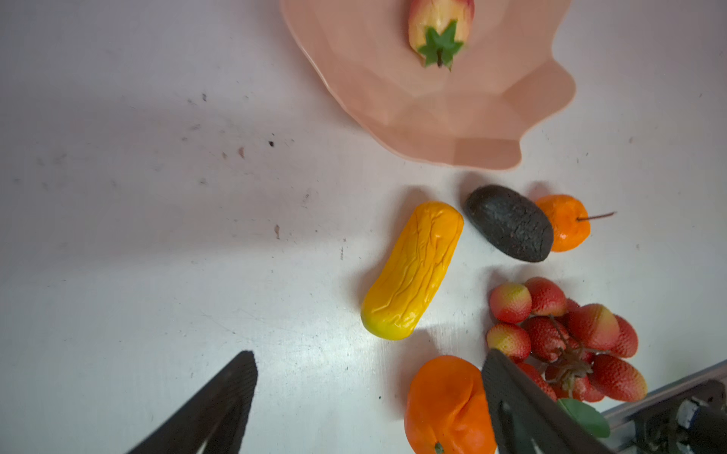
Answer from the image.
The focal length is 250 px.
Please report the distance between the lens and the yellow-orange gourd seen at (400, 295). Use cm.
19.7 cm or so.
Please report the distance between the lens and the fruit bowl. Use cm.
24.1 cm or so.
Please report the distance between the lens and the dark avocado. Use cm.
23.1 cm or so.
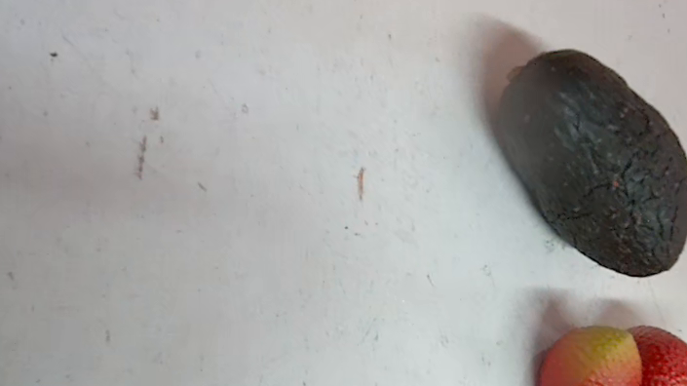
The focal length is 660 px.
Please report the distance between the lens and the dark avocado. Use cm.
22.6 cm or so.
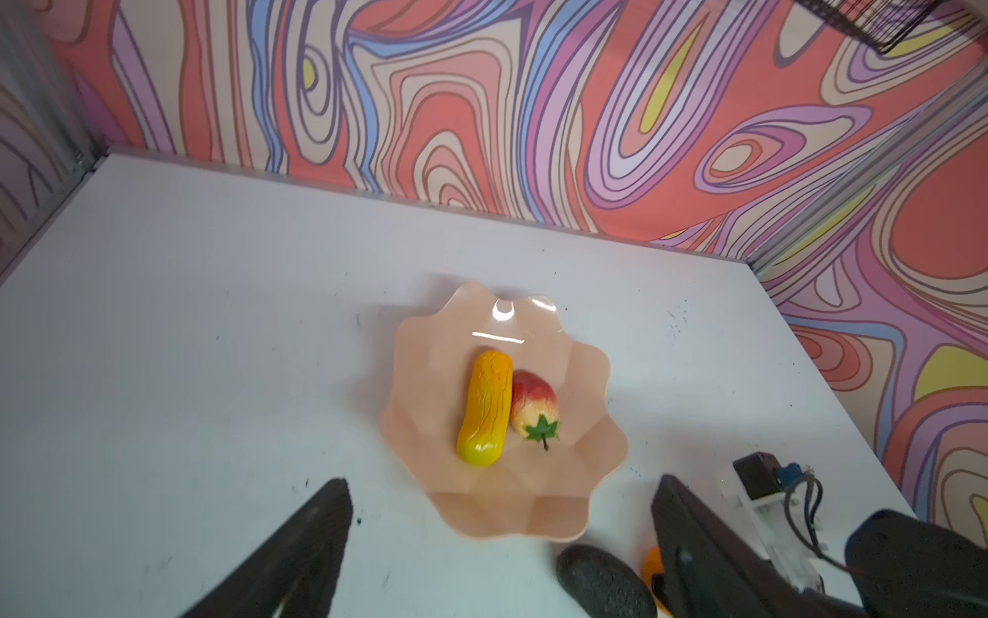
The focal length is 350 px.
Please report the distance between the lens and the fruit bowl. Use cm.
32.9 cm or so.
